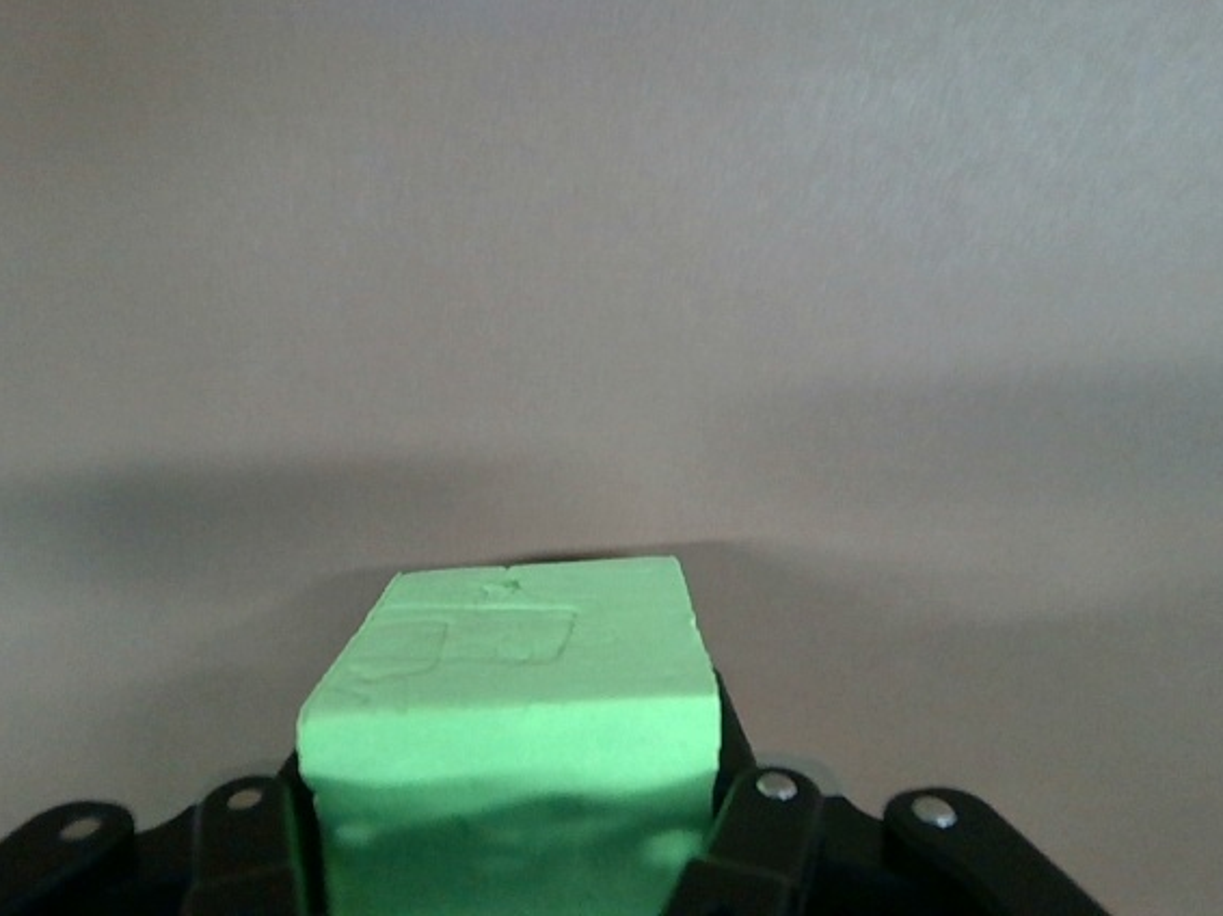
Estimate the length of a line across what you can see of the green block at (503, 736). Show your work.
Real span: about 5.8 cm
Edge pixels: (299, 736), (718, 736)
Apparent span = 718 - 299 = 419 px
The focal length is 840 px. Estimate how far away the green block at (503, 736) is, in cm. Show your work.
Depth = focal length * real span / apparent span = 840 * 5.8 / 419 = 11.6 cm
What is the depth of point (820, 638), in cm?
20.6
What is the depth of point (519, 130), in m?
0.196
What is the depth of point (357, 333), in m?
0.204
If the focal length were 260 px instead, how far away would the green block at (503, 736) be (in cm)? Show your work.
Depth = focal length * real span / apparent span = 260 * 5.8 / 419 = 3.6 cm
